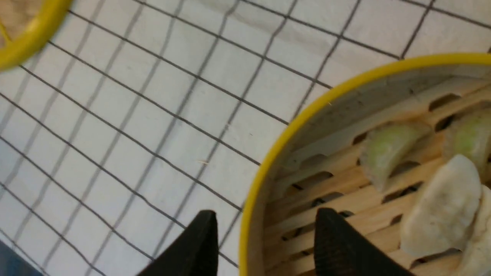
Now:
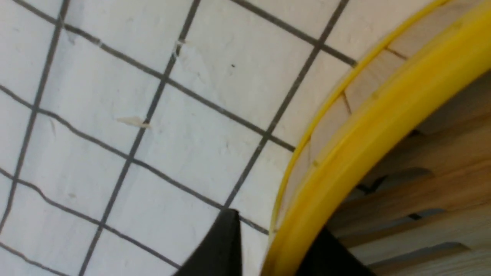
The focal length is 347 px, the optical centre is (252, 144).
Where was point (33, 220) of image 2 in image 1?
[137, 217]
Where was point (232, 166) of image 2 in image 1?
[246, 185]
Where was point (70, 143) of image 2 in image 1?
[168, 172]
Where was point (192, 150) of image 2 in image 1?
[227, 176]
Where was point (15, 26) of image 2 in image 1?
[156, 116]
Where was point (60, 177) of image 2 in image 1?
[159, 191]
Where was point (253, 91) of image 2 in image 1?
[259, 146]
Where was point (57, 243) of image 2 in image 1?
[147, 232]
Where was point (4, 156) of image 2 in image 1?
[133, 179]
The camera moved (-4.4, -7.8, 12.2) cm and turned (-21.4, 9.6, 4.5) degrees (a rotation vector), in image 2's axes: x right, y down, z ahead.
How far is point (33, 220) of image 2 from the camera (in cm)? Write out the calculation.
In image 1: (137, 217)
Lens distortion: small
Corrected for the turn = (137, 217) rotated by (21.4, -9.6, -4.5) degrees = (71, 98)
Parallax in y = 98 - 220 = -122 px
Pixels from centre = 98 - 144 = -46 px
Depth = (focal length × move down - pixels from centre × move ahead) / parallax = (347 × (-7.8) - (-46) × 12.2) / (-122) = (-2706.6 - (-561.2)) / (-122) = -2145.4 / (-122) = 17.6 cm
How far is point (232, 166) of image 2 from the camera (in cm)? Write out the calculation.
In image 1: (246, 185)
Lens distortion: small
Corrected for the turn = (246, 185) rotated by (21.4, -9.6, -4.5) degrees = (184, 55)
Parallax in y = 55 - 166 = -111 px
Pixels from centre = 55 - 144 = -89 px
Depth = (focal length × move down - pixels from centre × move ahead) / parallax = (347 × (-7.8) - (-89) × 12.2) / (-111) = (-2706.6 - (-1085.8)) / (-111) = -1620.8 / (-111) = 14.6 cm
